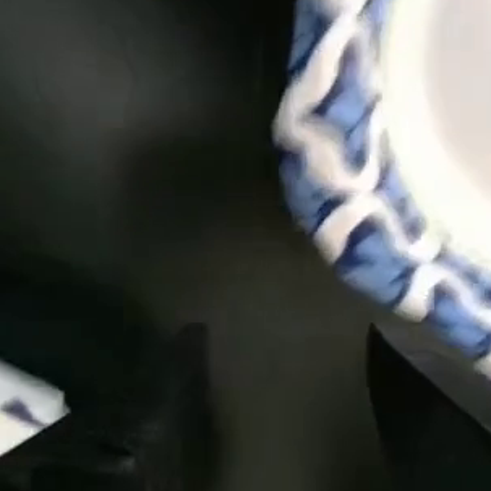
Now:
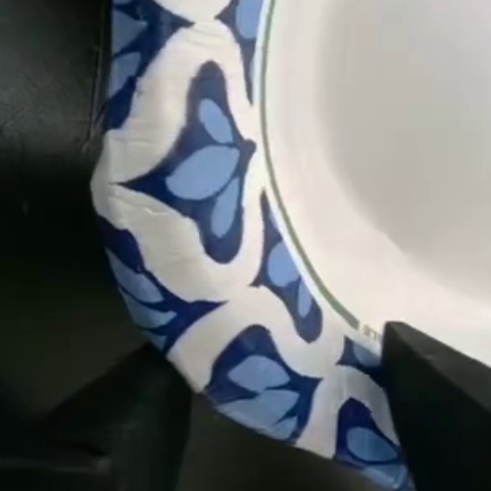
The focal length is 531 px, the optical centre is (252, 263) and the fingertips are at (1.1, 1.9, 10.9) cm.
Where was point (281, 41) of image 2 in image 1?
[400, 35]
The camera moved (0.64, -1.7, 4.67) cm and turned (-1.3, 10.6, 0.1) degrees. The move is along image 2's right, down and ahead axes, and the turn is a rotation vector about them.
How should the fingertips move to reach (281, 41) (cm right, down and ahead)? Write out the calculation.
Match in image 1: (400, 35)
Lens distortion: too large to triangulate
Depth by eye ~ 9.5 cm
Right of the camera = (x - centre x) * depth / focal length = (281 - 252) * 9.5 / 531 = 0.5 cm
Down from the camera = (y - centre y) * depth / focal length = (41 - 263) * 9.5 / 531 = -4.0 cm
Offset = (right, down, depth) - fingertips = (0.5, -4.0, 9.5) - (1.1, 1.9, 10.9) = (-0.6, -5.9, -1.4) cm
Would the fingertips close on that exact spot? no
